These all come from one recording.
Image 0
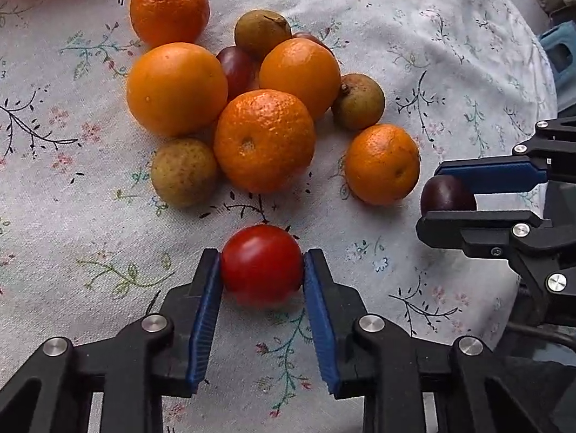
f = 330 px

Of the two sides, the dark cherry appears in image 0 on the right.
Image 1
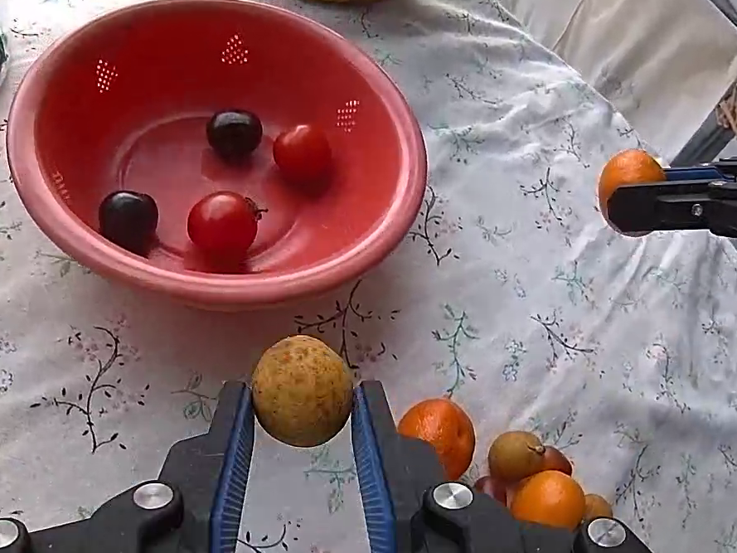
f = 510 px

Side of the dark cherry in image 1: left.
